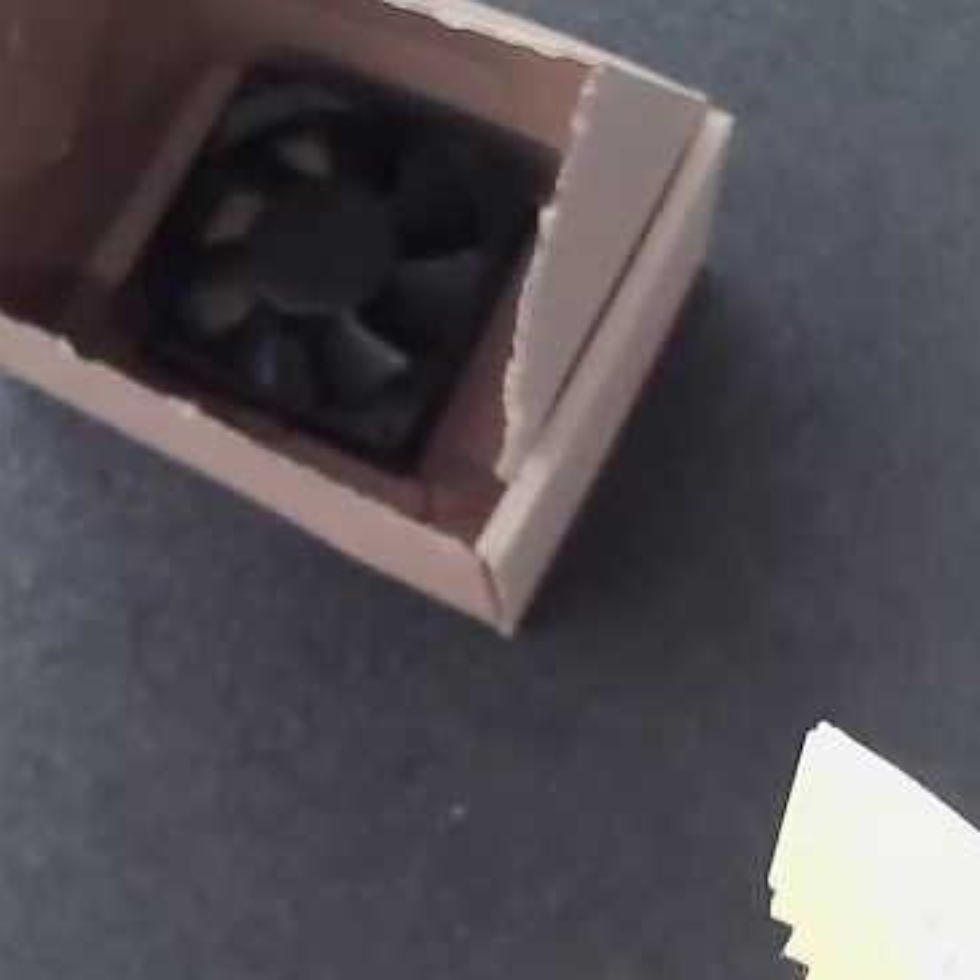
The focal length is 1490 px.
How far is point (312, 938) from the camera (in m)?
0.389
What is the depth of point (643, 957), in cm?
37.1
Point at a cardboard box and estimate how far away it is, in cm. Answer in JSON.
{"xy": [68, 28], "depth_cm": 37.3}
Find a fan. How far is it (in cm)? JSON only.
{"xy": [323, 269], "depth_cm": 40.0}
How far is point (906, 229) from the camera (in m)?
0.402
